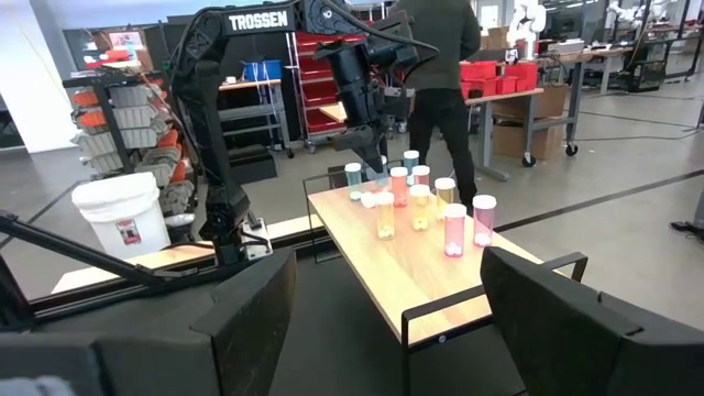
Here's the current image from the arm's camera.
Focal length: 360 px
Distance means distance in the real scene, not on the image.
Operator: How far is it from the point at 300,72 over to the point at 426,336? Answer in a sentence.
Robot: The direct distance between the point at 300,72 and the point at 426,336 works out to 425.1 centimetres.
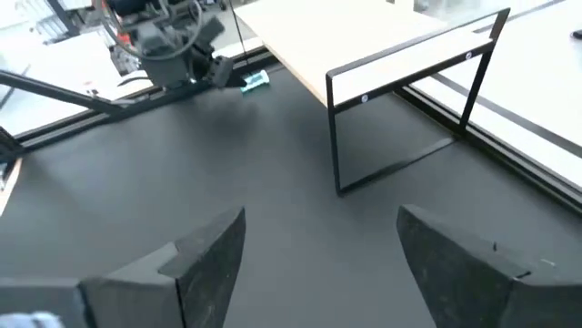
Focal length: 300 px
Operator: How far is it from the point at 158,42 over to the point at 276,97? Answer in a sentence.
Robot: The direct distance between the point at 158,42 and the point at 276,97 works out to 23.9 centimetres.
